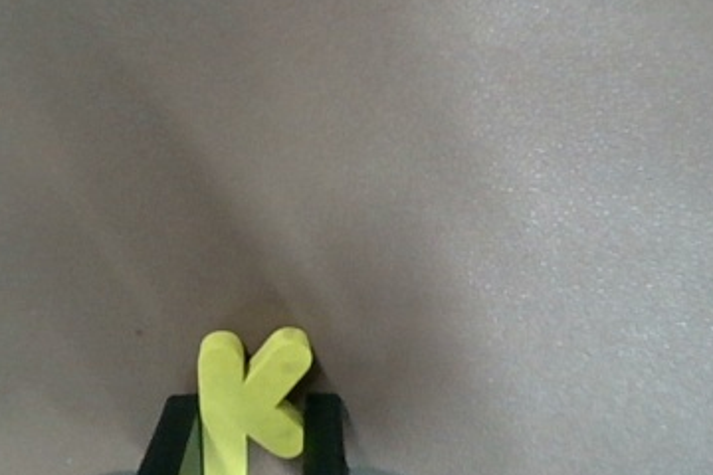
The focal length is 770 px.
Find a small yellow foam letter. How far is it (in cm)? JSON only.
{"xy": [244, 402], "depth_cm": 14.5}
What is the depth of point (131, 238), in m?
0.152
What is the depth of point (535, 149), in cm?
14.5
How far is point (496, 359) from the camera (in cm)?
15.0
